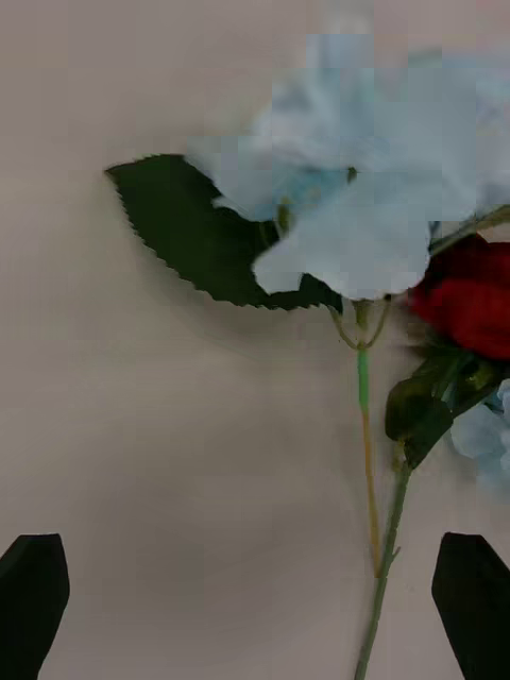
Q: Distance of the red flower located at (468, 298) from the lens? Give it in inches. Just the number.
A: 8.1
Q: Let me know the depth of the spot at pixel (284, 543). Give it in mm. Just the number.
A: 240
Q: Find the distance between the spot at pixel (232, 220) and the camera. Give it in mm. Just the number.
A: 198
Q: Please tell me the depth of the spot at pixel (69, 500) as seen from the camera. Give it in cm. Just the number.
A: 18.9
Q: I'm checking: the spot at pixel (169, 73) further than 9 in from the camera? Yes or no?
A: no
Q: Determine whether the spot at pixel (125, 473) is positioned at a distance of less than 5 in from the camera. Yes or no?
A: no
